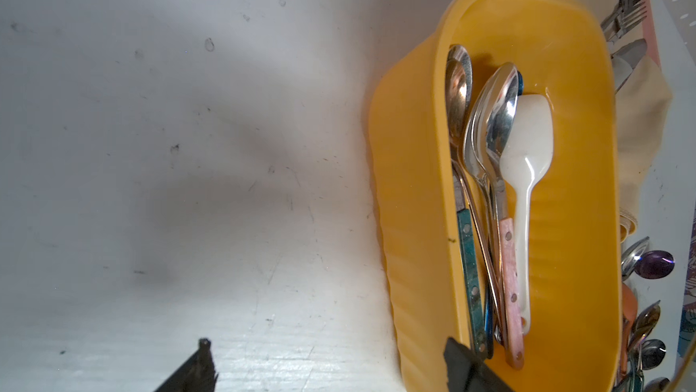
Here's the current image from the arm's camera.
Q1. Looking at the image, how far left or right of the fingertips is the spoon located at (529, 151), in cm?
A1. right 14.7

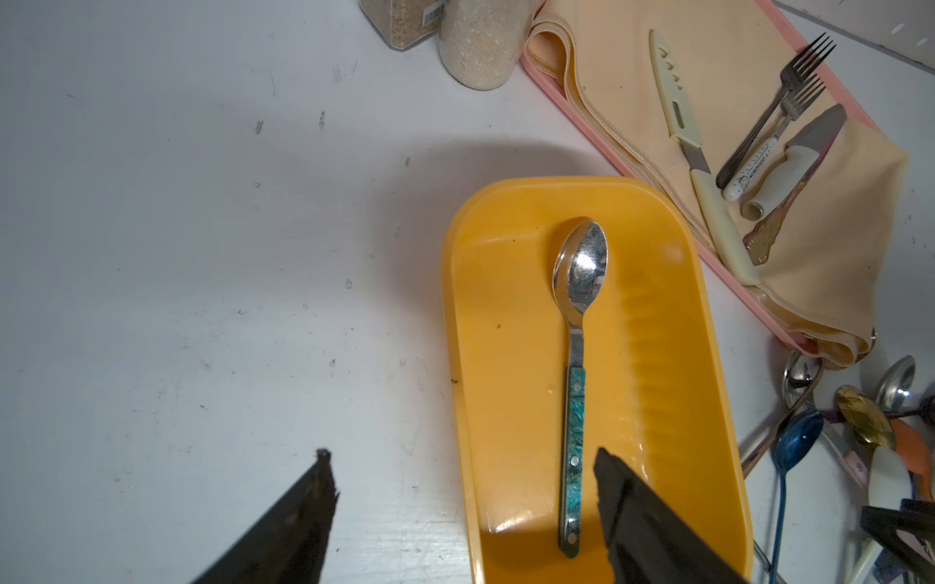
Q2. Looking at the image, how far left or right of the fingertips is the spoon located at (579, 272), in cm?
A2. right 8.3

